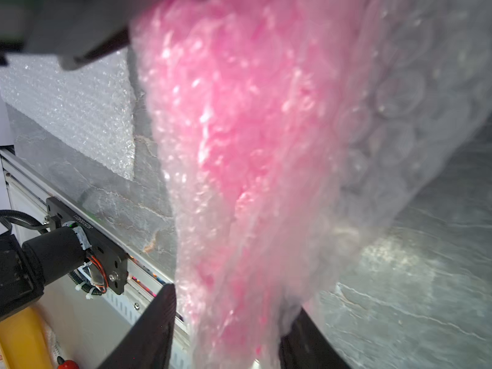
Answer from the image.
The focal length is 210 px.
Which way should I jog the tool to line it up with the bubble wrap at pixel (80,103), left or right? Left
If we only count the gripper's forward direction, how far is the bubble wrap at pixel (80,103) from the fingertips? 7.2 in
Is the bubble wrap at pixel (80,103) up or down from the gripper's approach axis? Up
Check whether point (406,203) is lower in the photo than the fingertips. No
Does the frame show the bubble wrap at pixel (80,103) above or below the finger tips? Above
